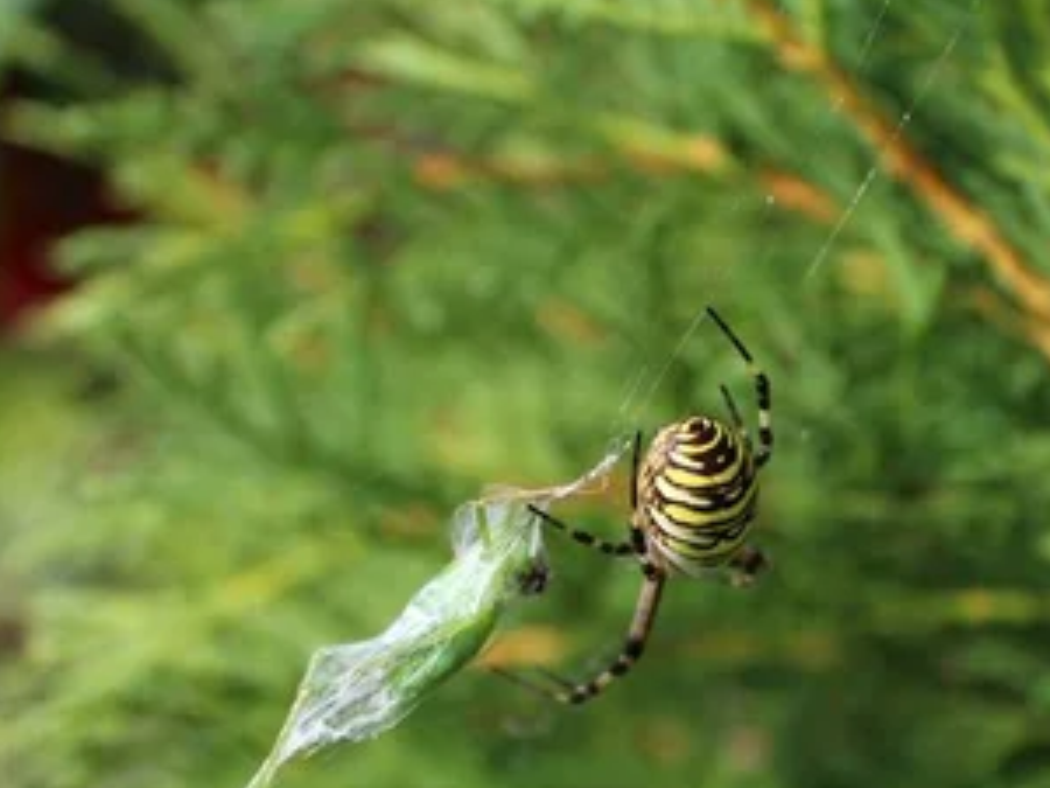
Estimate the camera's range to the spider located at (684, 513). (Unit: inches) -> 11.0 in.
